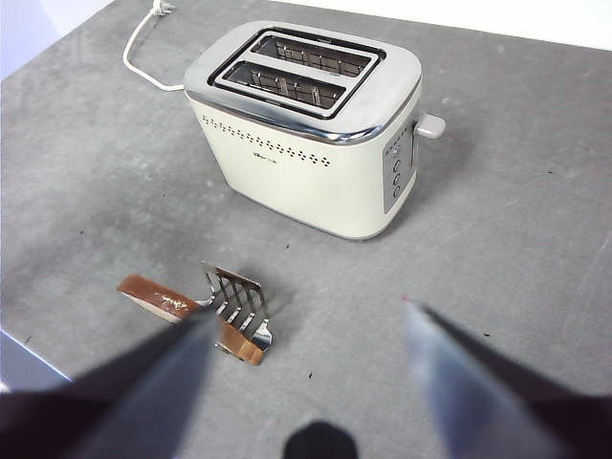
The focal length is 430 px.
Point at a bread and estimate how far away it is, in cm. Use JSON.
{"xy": [158, 297], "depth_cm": 36.2}
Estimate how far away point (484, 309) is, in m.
0.456
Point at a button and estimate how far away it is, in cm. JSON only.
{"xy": [430, 125], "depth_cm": 43.6}
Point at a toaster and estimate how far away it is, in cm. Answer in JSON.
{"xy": [306, 172], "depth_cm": 44.0}
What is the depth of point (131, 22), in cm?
93.5
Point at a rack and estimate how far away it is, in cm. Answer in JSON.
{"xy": [240, 301], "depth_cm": 48.6}
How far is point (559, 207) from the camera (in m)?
0.514
